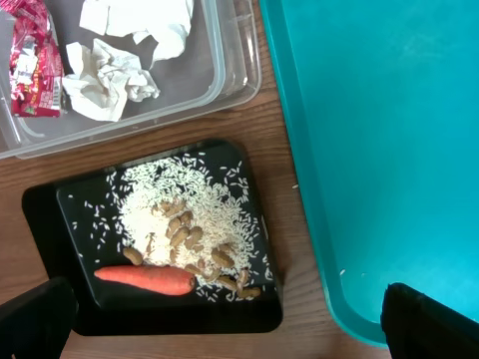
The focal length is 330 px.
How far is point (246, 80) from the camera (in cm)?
28.8
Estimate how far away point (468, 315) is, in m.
0.275
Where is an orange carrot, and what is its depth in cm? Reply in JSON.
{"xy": [143, 280], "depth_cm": 35.8}
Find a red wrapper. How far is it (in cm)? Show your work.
Pixel: (35, 65)
Edges: (9, 61), (59, 54)
Apparent span = sqrt((59 - 9)^2 + (61 - 54)^2) = 50 px
Physical span ≈ 5.4 cm
Distance = focal length * physical span / apparent span = 330 * 5.4 / 50 = 35.6 cm
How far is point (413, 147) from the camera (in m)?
0.258
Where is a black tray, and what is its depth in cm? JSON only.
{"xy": [49, 215], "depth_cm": 38.7}
